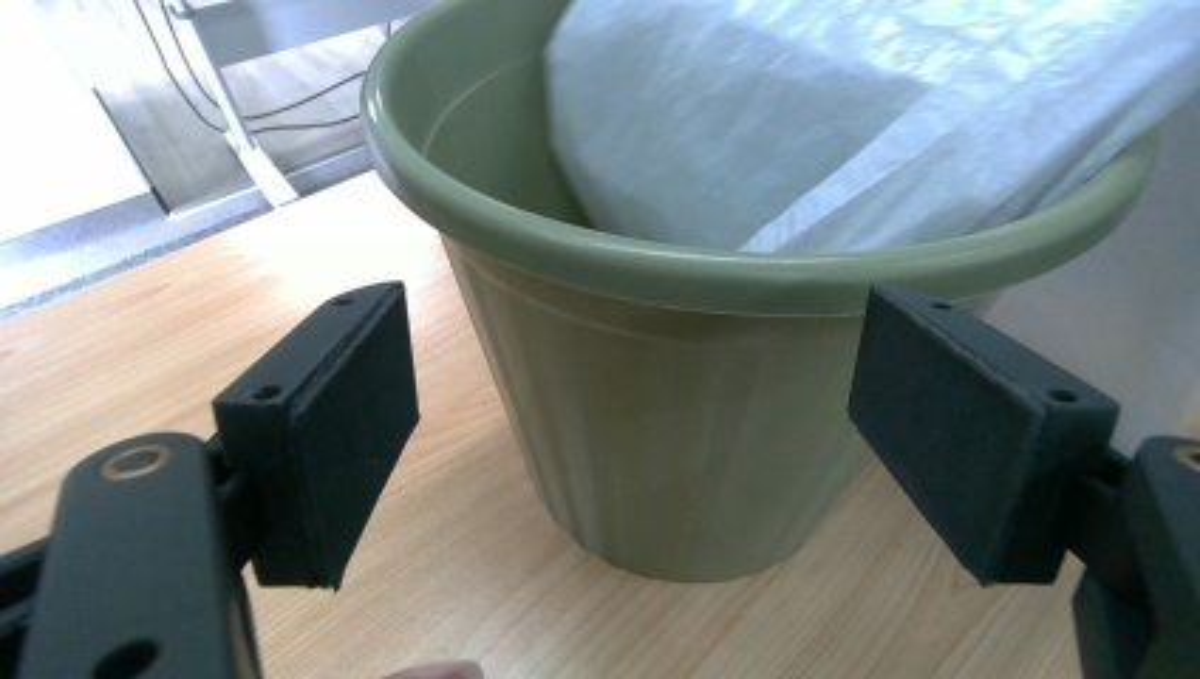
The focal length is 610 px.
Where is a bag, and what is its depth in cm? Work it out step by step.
Location: (791, 114)
Endpoints: (553, 127), (1150, 127)
Span in the image = 1150 − 553 = 597 px
True span ≈ 18.5 cm
Depth = focal length × true span ÷ span in the image = 610 × 18.5 ÷ 597 = 18.9 cm
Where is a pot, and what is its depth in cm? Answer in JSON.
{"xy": [666, 425], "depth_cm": 16.8}
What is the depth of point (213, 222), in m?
1.532
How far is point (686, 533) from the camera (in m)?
0.225
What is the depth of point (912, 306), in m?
0.090
